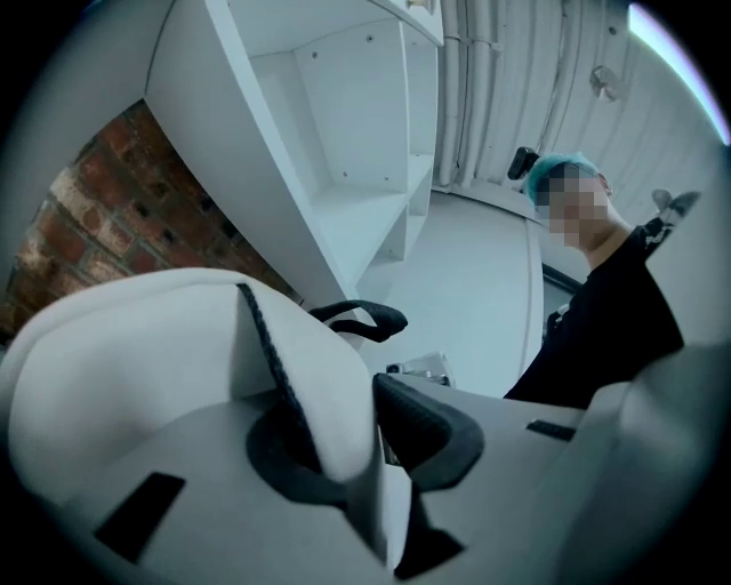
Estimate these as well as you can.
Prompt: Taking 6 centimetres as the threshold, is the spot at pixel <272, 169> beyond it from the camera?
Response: Yes

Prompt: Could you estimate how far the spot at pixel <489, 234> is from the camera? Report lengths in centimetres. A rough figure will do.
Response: 109 centimetres

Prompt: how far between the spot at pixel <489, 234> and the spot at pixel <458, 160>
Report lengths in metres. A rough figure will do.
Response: 0.76 metres

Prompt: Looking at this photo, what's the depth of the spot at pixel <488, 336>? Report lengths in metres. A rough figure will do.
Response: 0.77 metres

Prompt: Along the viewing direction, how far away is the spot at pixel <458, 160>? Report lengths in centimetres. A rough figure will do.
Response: 121 centimetres

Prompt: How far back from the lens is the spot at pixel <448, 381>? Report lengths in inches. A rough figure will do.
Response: 7 inches

